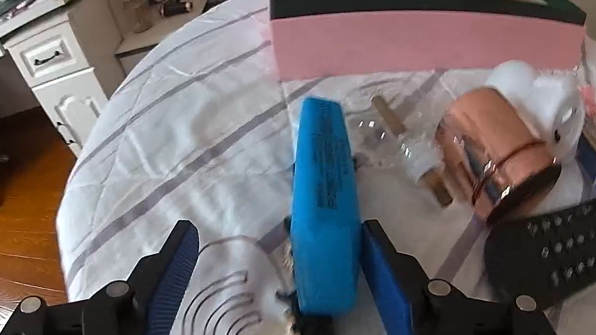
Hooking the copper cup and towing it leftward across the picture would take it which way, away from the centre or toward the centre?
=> Toward the centre
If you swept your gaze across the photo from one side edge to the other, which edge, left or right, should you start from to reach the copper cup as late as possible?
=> Left
